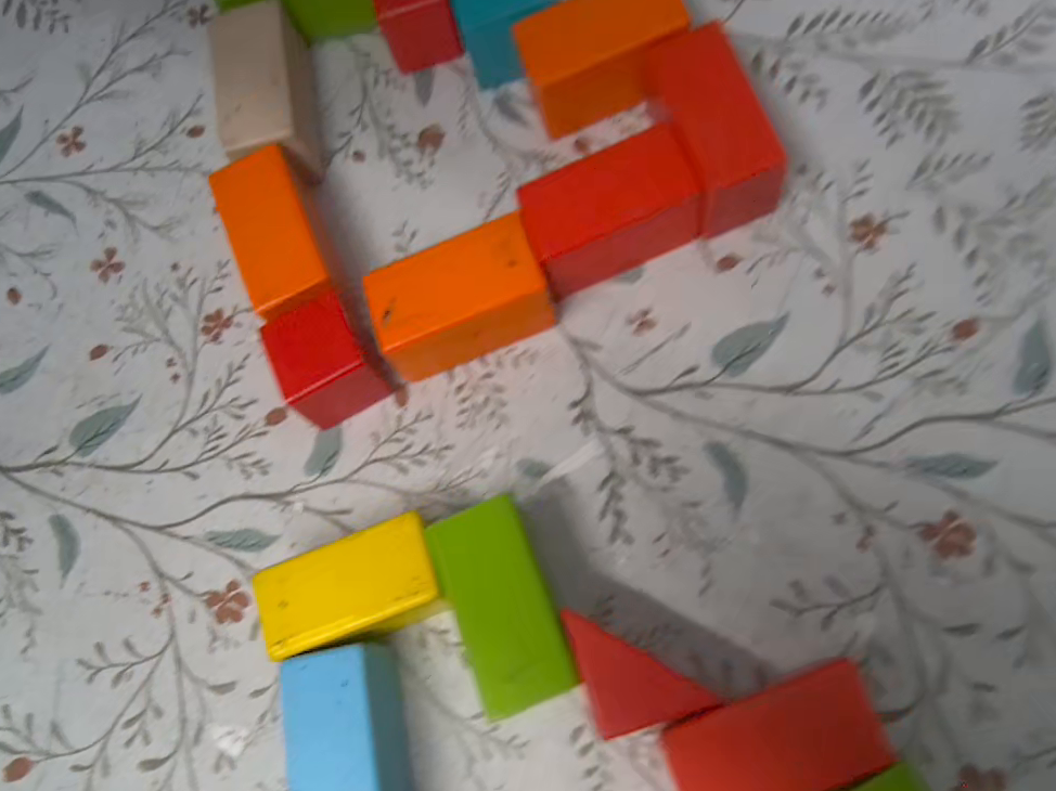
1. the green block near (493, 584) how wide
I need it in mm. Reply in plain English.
The breadth of the green block near (493, 584) is about 29 millimeters.
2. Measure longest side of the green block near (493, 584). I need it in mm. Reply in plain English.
The real-world length of the green block near (493, 584) comes to approximately 60 millimeters.
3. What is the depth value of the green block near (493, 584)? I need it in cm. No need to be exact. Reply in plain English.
The range from the camera to the green block near (493, 584) is 23 centimeters.
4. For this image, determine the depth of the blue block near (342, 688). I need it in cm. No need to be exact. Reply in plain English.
The blue block near (342, 688) lies at roughly 23 centimeters from the camera.
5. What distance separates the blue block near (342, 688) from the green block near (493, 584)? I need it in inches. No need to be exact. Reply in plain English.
In the real scene, the blue block near (342, 688) and the green block near (493, 584) are separated by 2 inches, point to point.
